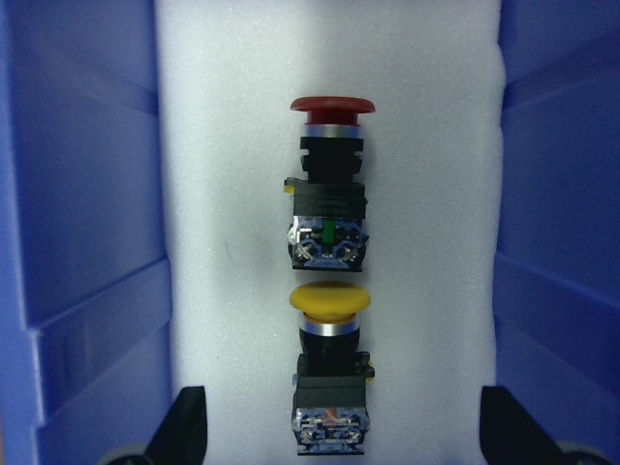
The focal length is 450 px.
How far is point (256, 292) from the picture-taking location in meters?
0.235

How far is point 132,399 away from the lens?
7.58 inches

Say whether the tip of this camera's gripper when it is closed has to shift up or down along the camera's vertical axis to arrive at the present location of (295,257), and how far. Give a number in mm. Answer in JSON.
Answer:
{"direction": "up", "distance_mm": 47}

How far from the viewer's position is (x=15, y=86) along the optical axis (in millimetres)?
125

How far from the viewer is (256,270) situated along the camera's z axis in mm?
233

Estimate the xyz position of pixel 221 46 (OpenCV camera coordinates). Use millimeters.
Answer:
(-45, -93, 221)

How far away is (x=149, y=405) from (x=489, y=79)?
225mm

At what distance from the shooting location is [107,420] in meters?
0.170

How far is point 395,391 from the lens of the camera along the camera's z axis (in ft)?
0.783

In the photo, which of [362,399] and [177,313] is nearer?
[362,399]

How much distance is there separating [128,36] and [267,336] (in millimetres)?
157

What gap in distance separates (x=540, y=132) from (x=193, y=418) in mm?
170

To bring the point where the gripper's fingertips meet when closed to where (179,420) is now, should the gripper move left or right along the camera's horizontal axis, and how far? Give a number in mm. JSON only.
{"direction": "left", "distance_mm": 49}

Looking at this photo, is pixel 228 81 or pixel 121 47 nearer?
pixel 121 47

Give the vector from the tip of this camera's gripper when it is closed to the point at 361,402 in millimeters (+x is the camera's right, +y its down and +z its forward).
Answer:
(10, 21, 49)

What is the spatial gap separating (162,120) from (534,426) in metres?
0.202

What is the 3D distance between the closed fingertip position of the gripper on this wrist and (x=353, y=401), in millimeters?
54

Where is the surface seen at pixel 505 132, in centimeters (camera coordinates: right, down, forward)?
(9.3, -4.9, 21.7)

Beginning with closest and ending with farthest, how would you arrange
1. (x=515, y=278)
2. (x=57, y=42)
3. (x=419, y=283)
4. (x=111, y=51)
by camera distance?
(x=57, y=42) → (x=111, y=51) → (x=515, y=278) → (x=419, y=283)

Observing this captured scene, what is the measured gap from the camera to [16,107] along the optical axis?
125mm

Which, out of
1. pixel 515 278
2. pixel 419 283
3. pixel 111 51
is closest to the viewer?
pixel 111 51

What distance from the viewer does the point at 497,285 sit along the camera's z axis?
0.224 m

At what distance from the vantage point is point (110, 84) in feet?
0.586

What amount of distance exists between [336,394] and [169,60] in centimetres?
18.1

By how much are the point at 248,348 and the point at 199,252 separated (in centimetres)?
5.7

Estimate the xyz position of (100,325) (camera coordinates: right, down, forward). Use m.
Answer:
(-0.078, 0.034, 0.165)

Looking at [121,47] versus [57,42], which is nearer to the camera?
[57,42]
